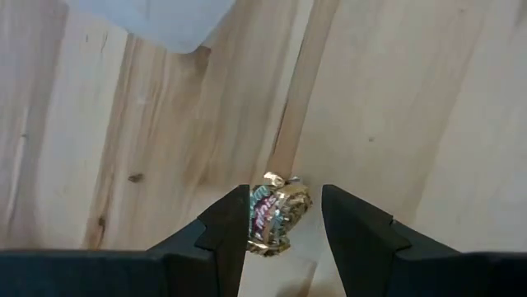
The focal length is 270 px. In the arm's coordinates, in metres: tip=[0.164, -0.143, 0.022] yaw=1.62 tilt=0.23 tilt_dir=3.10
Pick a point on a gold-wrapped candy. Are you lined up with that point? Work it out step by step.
Gold-wrapped candy: at (276, 216)
Where the gripper would land: (284, 183)
Gap right in the picture ≈ -0.005 m
Gap up in the picture ≈ -0.015 m
Picture right, in the arm's axes = (cos(yaw), sin(yaw)) = (cos(1.62), sin(1.62)) = (-0.049, 0.999)
Picture up, in the arm's axes = (-sin(yaw), cos(yaw)) = (-0.999, -0.049)
Move = gap right × picture right + gap up × picture up = -0.005 × (-0.049, 0.999) + (-0.015) × (-0.999, -0.049) = (0.015, -0.004) m
Target = tip + move = (0.164, -0.143) + (0.015, -0.004) = (0.179, -0.147) m
Length of the move = √(0.015² + (-0.004)²) = 0.016 m
Lined up (within 0.02 m)? 0.016 < 0.02, so yes
